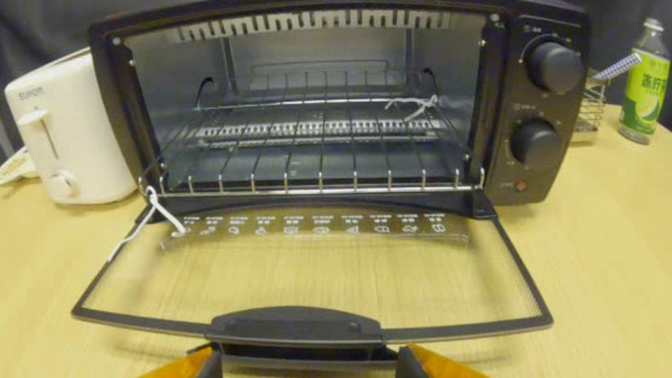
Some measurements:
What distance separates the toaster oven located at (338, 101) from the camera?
386 millimeters

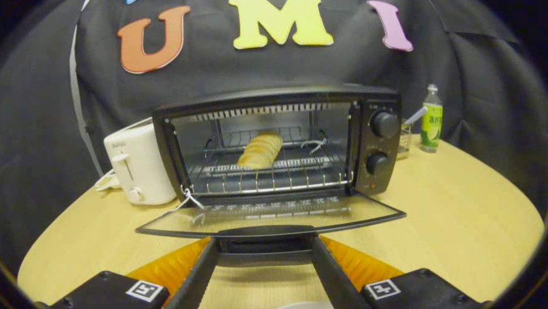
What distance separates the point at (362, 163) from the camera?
255 millimeters

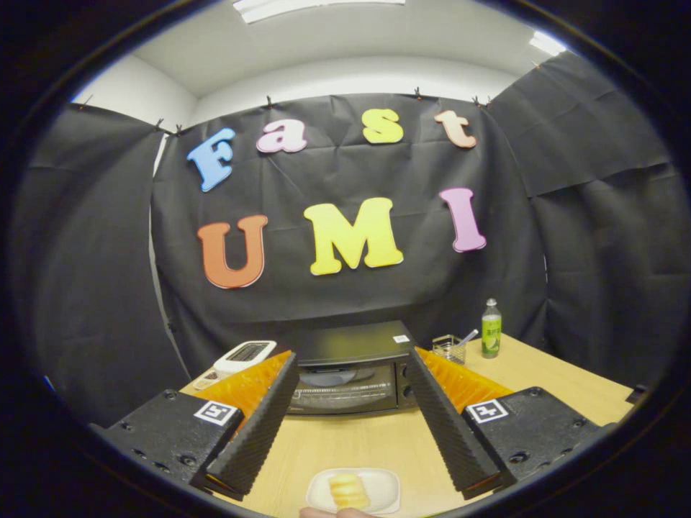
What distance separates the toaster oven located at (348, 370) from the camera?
389 millimeters

